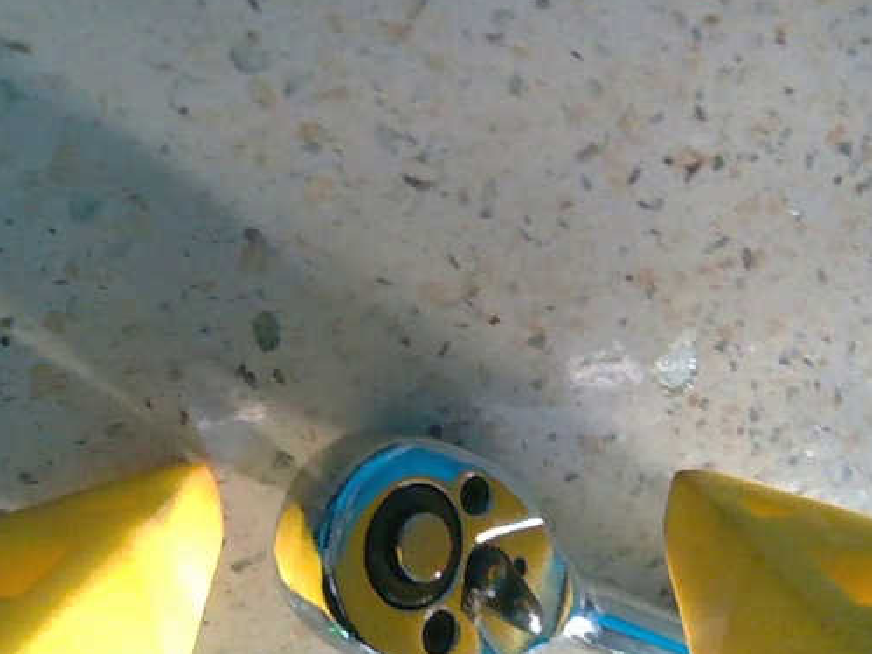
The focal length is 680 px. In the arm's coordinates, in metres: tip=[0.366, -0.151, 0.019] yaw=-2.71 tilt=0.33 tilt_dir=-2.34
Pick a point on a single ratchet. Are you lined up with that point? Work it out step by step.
Single ratchet: at (427, 546)
Spot straight below the gripper: (439, 506)
Error right in the picture ≈ -0.004 m
Error up in the picture ≈ 0.002 m
Picture right, in the arm's axes = (cos(yaw), sin(yaw)) = (cos(-2.71), sin(-2.71)) = (-0.908, -0.418)
Picture up, in the arm's axes = (-sin(yaw), cos(yaw)) = (0.418, -0.908)
Move = error right * picture right + error up * picture up = -0.004 * (-0.908, -0.418) + 0.002 * (0.418, -0.908) = (0.004, 0.000) m
New position = tip + move = (0.366, -0.151) + (0.004, 0.000) = (0.370, -0.151) m
Distance to move = sqrt(0.004^2 + 0.000^2) = 0.004 m
Lined up (within 0.02 m)? 0.004 < 0.02, so yes
